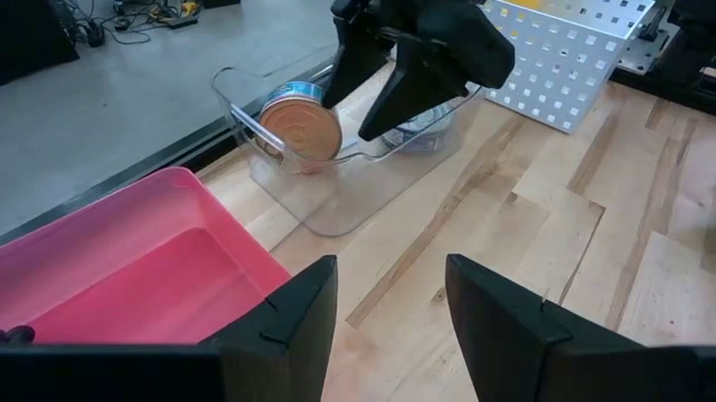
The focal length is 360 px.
To point right at the pink tray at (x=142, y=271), I need to shift 0.197 meters left and 0.103 meters down.
The forward offset of the tuna can at (x=294, y=116) from the gripper's fingertips along the gripper's axis is 0.227 meters.
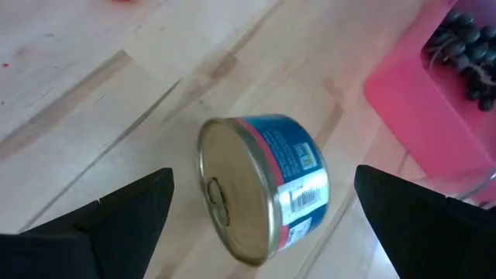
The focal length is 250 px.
To point right at the can, I need to shift 0.002 meters left and 0.004 meters down.
